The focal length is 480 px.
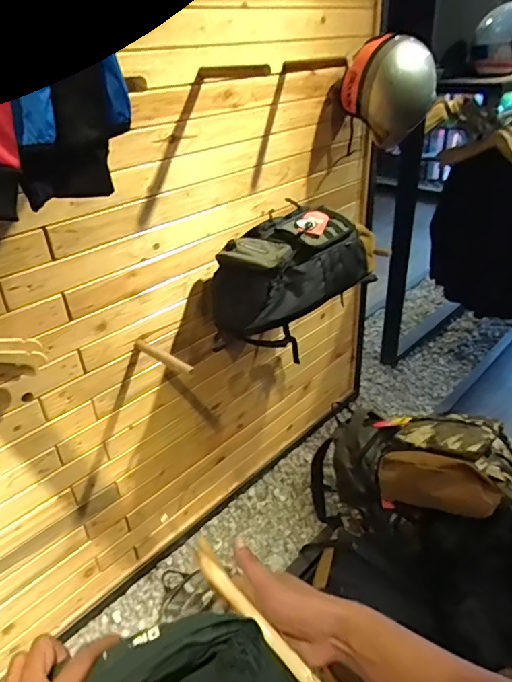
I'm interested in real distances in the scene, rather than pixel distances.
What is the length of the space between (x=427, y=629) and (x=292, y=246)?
1.096 m

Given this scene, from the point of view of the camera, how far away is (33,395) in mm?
1067

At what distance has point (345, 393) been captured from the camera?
2.135 meters

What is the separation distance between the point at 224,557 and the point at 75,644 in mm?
488

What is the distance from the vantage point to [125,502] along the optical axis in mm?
1379

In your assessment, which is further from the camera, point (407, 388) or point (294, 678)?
point (407, 388)

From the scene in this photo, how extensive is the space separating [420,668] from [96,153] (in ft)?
2.269

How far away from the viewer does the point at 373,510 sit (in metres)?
1.505

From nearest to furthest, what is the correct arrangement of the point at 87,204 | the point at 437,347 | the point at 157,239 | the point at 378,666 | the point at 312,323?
the point at 378,666, the point at 87,204, the point at 157,239, the point at 312,323, the point at 437,347

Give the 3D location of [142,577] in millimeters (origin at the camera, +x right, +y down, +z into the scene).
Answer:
(-365, 762, 1559)

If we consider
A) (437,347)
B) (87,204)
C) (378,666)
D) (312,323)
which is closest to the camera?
(378,666)

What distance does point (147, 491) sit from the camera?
1.429 meters

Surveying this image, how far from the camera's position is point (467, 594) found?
1311mm

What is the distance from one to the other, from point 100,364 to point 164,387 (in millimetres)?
223

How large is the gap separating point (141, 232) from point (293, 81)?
639mm

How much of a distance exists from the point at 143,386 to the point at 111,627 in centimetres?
73.1

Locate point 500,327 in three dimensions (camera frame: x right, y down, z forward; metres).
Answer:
(1.334, -0.075, 2.648)

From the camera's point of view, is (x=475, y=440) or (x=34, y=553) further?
(x=475, y=440)

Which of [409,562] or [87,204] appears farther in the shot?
[409,562]

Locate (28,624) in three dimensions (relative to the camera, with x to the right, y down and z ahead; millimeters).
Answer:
(-596, 745, 1271)

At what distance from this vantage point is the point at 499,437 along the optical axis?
138.2 cm

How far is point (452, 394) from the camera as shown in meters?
2.270

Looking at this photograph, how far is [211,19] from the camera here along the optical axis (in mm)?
1104
